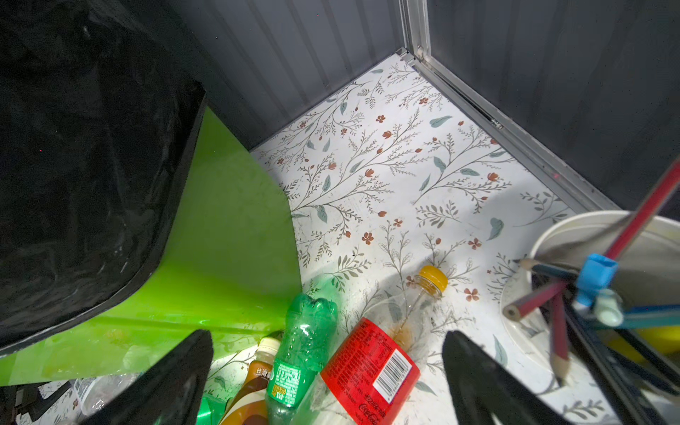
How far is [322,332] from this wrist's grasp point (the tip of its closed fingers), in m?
0.187

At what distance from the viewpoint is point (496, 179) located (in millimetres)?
298

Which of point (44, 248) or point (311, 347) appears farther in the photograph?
point (311, 347)

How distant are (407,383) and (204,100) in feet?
1.075

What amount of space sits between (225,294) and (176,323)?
40 millimetres

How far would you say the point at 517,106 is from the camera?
343 mm

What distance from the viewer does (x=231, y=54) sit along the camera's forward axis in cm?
43.9

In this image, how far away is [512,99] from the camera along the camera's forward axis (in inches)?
13.63

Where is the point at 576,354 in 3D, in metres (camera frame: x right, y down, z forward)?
(0.136, 0.075, 0.130)

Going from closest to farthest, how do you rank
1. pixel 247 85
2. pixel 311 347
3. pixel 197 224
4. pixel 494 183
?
pixel 197 224, pixel 311 347, pixel 494 183, pixel 247 85

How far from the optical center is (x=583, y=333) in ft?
0.464

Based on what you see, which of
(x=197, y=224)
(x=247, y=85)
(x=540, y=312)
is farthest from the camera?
(x=247, y=85)

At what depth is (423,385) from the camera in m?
0.241

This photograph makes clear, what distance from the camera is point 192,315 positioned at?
19.6 centimetres

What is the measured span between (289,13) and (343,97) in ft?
0.540

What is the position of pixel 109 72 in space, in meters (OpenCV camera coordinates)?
(-0.144, -0.084, 0.158)

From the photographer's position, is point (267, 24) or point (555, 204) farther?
point (267, 24)

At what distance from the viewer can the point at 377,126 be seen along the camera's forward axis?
423 mm

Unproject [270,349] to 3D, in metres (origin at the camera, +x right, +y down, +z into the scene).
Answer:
(-0.071, 0.165, 0.296)

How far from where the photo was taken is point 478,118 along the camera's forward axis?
0.356m

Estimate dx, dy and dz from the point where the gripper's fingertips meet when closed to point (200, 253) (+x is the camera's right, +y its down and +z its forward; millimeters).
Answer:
(-100, -17, 95)

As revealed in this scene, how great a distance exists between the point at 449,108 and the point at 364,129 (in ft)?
0.458

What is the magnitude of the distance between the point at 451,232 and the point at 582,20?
0.712 ft

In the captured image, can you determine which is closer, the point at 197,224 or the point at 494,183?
the point at 197,224

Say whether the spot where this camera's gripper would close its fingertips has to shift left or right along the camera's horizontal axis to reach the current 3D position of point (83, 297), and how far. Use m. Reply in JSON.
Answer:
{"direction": "left", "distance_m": 0.132}

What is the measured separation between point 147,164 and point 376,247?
0.262 m

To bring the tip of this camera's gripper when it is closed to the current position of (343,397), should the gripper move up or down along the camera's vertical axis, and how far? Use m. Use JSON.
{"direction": "down", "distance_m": 0.094}
